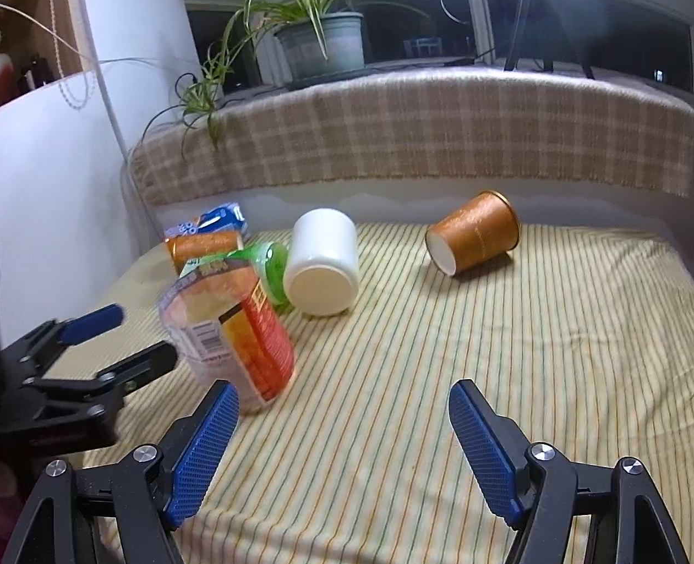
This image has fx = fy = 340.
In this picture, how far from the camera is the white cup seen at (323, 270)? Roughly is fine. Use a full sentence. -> The depth of the white cup seen at (323, 270) is 29 cm.
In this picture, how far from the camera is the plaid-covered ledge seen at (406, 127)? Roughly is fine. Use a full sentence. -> The depth of the plaid-covered ledge seen at (406, 127) is 38 cm.
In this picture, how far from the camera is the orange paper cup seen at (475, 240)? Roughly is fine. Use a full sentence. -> The depth of the orange paper cup seen at (475, 240) is 31 cm.
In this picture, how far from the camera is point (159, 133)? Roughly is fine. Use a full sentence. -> The depth of point (159, 133) is 51 cm.
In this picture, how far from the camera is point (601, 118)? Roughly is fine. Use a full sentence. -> The depth of point (601, 118) is 28 cm.
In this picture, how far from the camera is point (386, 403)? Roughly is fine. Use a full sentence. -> The depth of point (386, 403) is 23 cm.
